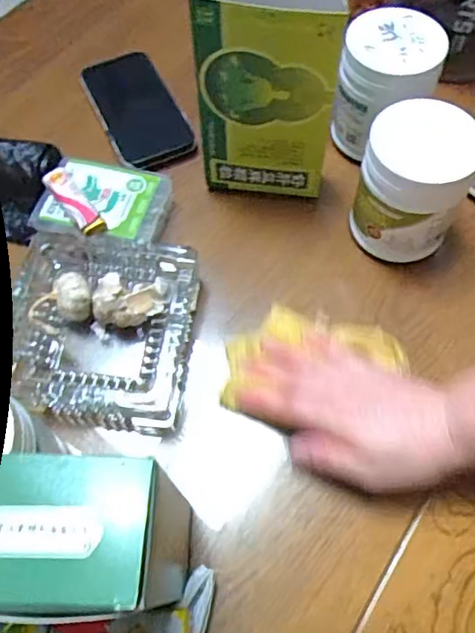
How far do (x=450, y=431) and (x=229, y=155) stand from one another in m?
0.30

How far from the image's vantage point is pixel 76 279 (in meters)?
0.46

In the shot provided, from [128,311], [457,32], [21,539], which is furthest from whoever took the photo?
[457,32]

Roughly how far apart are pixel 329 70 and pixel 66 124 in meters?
0.34

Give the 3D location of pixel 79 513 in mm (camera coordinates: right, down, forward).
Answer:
(-71, 89, 255)

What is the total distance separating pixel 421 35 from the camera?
1.597 feet

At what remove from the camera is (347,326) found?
1.534 feet

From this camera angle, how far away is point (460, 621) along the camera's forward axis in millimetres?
389

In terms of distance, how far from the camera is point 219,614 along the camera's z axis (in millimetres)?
394

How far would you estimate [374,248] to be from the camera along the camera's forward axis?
509 millimetres

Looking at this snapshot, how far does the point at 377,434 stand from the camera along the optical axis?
38.9cm

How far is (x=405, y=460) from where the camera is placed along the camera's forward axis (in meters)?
0.38

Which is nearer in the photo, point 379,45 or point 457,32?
point 379,45

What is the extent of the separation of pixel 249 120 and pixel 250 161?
4.8 cm

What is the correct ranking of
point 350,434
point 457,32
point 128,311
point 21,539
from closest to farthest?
1. point 21,539
2. point 350,434
3. point 128,311
4. point 457,32

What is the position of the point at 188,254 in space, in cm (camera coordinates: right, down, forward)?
(-4.3, -5.4, 48.6)

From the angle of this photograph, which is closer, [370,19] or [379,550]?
[379,550]

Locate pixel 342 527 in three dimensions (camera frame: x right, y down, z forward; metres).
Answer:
(0.078, 0.156, 0.418)

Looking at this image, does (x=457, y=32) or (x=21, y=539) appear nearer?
(x=21, y=539)

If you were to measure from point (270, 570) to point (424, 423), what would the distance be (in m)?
0.15

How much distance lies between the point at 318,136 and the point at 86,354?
273mm

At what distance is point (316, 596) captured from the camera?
1.320 feet
